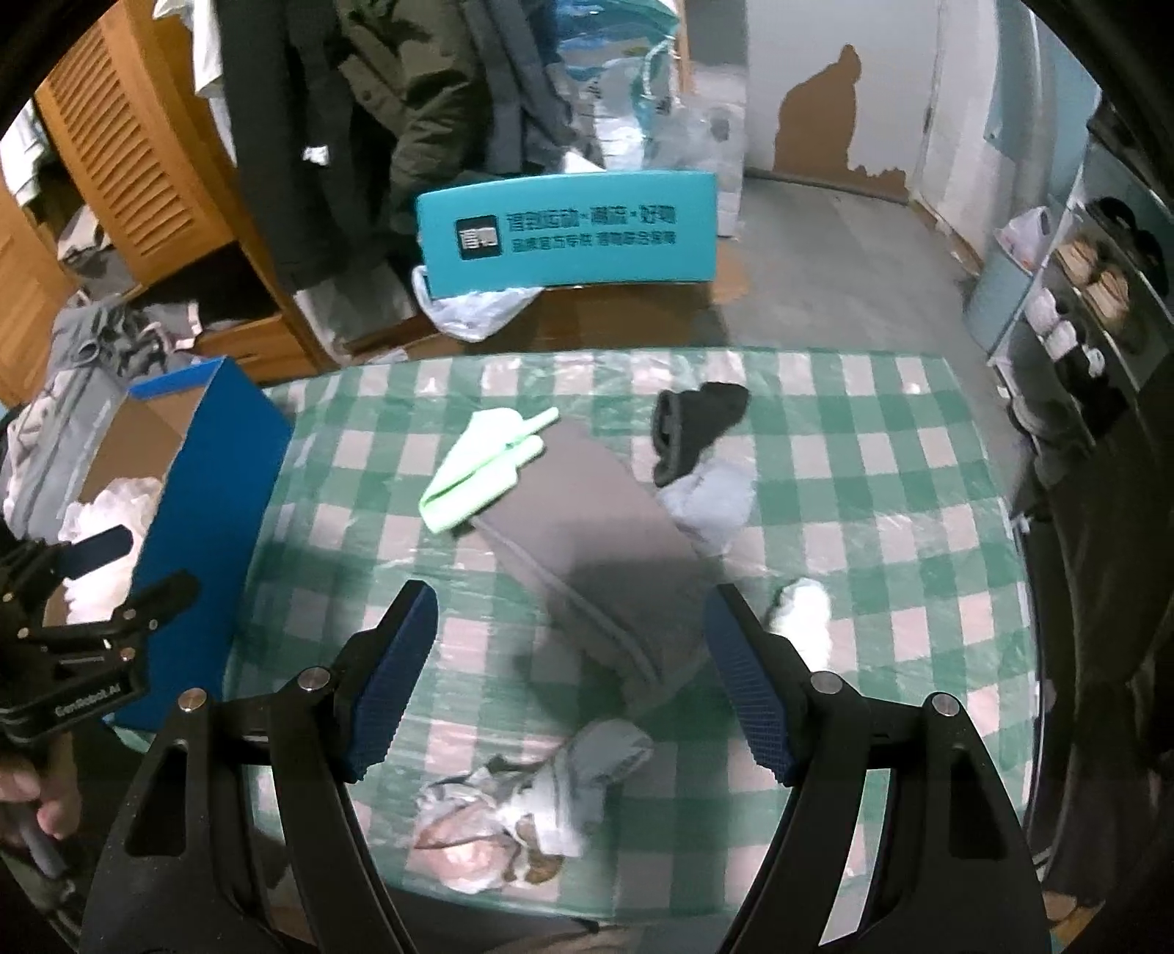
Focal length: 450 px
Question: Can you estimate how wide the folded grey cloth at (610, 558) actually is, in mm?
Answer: 91 millimeters.

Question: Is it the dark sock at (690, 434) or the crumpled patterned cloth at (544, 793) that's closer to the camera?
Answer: The crumpled patterned cloth.

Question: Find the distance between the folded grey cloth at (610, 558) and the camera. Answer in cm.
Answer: 24.0 centimeters.

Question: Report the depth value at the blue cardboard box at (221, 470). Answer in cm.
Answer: 28.5 centimeters.

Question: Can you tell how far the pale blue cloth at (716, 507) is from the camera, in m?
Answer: 0.255 meters.

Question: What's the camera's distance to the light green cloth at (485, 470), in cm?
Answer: 28.8 centimeters.

